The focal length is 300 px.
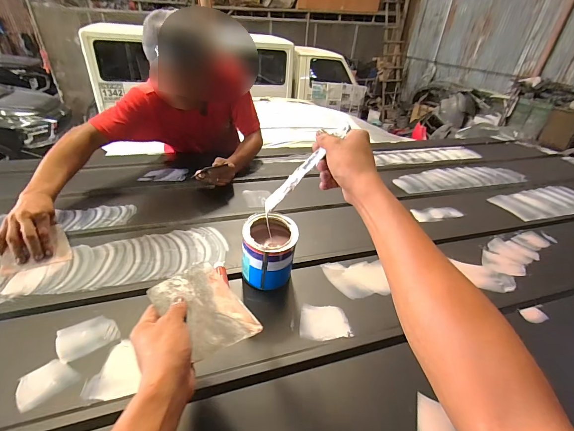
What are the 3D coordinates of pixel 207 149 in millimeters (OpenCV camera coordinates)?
(-331, -275, 1241)

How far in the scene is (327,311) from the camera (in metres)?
0.570

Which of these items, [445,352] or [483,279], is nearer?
[445,352]

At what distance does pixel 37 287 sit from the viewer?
0.575m

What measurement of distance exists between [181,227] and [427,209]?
2.391 feet

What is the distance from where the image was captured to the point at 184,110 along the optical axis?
3.218 ft

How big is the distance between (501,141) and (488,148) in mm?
90

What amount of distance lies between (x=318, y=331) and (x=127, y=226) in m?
0.546

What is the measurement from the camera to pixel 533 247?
793 mm

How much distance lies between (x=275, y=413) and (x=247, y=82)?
994 mm

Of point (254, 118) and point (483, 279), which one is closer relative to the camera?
point (483, 279)

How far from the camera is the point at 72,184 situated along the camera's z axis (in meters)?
0.859

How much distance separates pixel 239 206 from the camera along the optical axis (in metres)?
0.850

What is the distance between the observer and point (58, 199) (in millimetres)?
797

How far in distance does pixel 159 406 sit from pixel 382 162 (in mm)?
1201

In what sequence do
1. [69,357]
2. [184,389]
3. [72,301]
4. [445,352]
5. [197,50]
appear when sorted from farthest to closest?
1. [197,50]
2. [72,301]
3. [69,357]
4. [184,389]
5. [445,352]

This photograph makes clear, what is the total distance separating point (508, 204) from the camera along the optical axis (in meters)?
0.989

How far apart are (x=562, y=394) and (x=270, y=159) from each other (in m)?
1.034

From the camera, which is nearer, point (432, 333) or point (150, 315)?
point (432, 333)

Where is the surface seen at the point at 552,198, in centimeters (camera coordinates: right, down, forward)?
(93.8, -6.1, 105.0)

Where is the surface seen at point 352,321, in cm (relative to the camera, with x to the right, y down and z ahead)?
(12.1, 19.6, 55.3)

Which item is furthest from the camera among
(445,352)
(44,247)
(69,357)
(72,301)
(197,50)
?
(197,50)

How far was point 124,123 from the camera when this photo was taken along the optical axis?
0.905 metres
